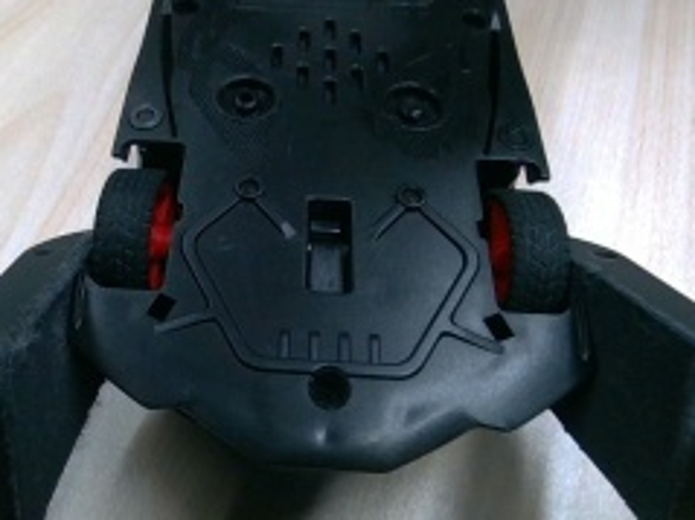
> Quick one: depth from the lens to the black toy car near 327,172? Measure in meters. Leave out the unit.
0.084
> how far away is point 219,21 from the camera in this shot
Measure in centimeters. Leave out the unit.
9.3
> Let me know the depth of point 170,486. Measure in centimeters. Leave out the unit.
10.6
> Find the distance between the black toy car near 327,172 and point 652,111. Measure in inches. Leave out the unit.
4.0
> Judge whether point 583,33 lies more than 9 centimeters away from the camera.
Yes
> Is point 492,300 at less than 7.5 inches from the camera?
Yes
